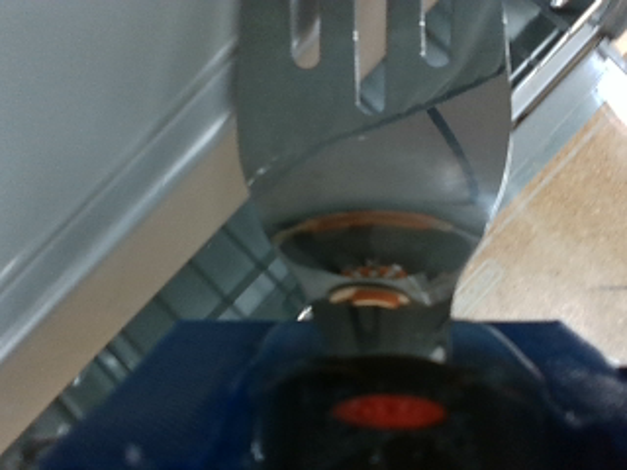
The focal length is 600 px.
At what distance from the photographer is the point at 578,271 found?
0.346 metres

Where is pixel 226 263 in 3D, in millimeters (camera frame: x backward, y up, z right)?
(-228, -11, -37)

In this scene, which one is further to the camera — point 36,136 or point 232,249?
point 232,249

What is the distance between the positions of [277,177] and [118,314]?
0.050m

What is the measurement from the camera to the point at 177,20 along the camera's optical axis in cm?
11.8

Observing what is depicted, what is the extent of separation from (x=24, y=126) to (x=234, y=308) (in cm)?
12.2

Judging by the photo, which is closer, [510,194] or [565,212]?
[510,194]

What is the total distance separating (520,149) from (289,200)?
21.1 centimetres

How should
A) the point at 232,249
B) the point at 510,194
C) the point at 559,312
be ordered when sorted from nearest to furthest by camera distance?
the point at 232,249 < the point at 510,194 < the point at 559,312

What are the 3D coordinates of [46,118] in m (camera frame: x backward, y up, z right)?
(-0.118, 0.023, -0.054)

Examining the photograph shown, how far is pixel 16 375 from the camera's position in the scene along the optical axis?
0.120 meters

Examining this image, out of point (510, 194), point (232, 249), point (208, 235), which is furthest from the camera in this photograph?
point (510, 194)

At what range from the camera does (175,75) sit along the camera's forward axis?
0.117m

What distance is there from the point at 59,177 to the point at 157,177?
1.9cm

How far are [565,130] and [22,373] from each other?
257 millimetres

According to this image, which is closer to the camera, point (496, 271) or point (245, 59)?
point (245, 59)

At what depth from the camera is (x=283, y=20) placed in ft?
0.355

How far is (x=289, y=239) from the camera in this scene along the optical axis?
0.104 m

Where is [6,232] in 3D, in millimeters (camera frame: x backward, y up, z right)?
(-116, 0, -61)

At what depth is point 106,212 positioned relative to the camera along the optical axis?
0.115 m

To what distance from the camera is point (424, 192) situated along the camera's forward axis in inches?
4.01

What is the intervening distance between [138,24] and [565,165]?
0.296 meters

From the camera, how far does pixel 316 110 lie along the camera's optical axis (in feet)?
0.345
